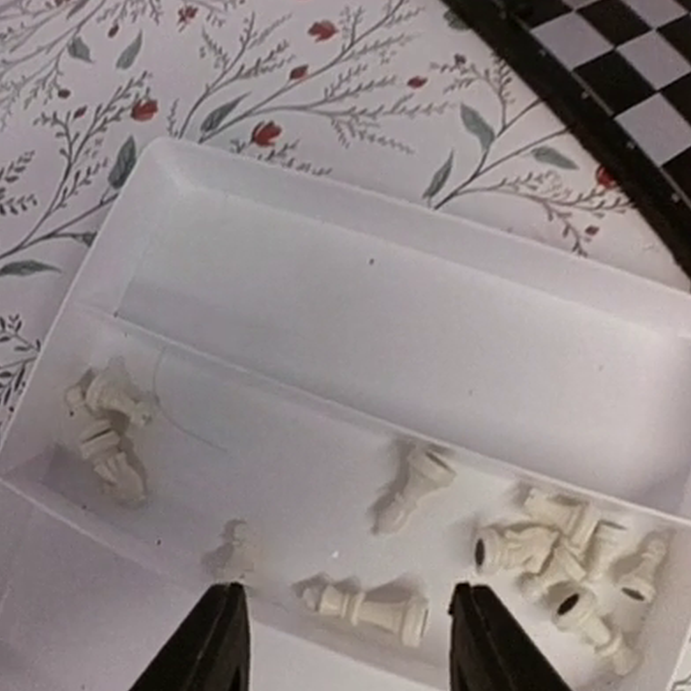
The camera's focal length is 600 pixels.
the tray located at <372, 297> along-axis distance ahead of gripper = 16 cm
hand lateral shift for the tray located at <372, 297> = right 1 cm
